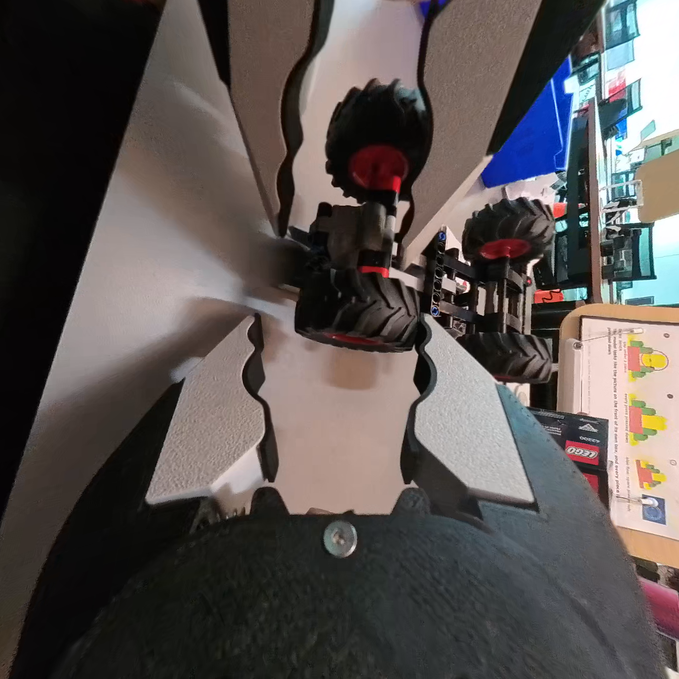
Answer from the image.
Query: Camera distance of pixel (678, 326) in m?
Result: Roughly 0.41 metres.
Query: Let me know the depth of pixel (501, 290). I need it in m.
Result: Roughly 0.19 metres.
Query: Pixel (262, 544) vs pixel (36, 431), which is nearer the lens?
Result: Pixel (262, 544).
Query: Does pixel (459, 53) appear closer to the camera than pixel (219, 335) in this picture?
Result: Yep.
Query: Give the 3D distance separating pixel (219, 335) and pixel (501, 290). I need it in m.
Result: Roughly 0.18 metres.
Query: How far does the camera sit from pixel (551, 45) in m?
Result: Roughly 0.07 metres.
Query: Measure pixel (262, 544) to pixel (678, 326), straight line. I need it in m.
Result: Roughly 0.62 metres.
